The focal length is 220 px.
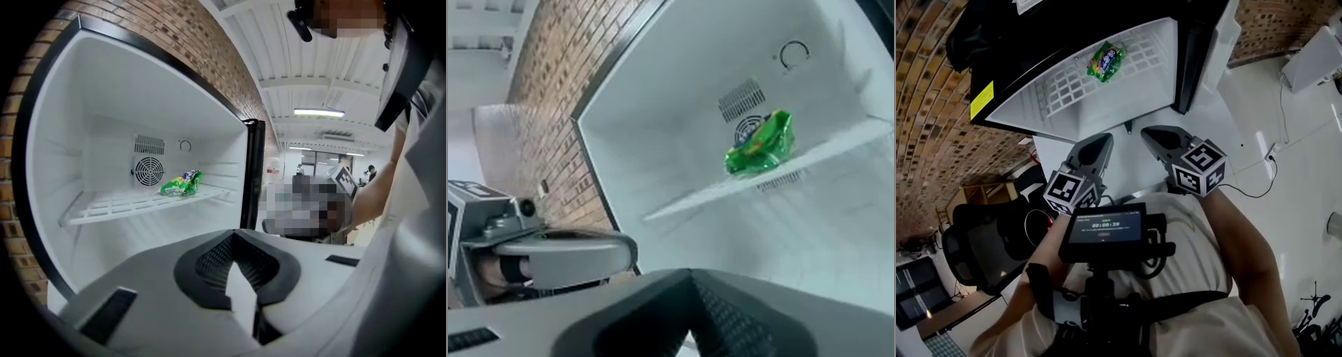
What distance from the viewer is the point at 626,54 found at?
221 mm

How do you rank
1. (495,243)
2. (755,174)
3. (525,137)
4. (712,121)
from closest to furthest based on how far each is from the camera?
(495,243), (755,174), (712,121), (525,137)

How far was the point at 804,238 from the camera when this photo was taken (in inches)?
13.64

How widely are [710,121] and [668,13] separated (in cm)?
24.5

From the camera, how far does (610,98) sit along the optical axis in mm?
299

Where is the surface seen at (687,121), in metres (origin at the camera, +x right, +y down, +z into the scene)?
(0.033, -0.118, 0.438)

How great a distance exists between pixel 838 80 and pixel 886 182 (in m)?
0.17

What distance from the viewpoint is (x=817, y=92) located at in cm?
26.8

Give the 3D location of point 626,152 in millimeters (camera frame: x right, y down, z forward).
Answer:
(-79, -45, 387)

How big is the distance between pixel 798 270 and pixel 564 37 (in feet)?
4.30

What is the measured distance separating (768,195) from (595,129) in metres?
0.33

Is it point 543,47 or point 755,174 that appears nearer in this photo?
point 755,174

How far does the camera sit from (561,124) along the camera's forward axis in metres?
1.13

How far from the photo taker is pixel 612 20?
695mm

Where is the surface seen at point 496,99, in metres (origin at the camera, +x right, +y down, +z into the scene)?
(-1.753, -0.738, 1.798)

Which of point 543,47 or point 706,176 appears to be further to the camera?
point 543,47

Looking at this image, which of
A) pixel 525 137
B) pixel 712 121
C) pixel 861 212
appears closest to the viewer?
pixel 861 212

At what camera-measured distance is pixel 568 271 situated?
0.14 m

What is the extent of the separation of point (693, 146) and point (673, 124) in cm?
6.3

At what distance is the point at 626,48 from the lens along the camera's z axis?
0.715 feet

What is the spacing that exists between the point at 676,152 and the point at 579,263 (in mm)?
342

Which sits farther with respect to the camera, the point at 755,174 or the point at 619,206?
the point at 619,206

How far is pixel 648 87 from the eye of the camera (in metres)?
0.31
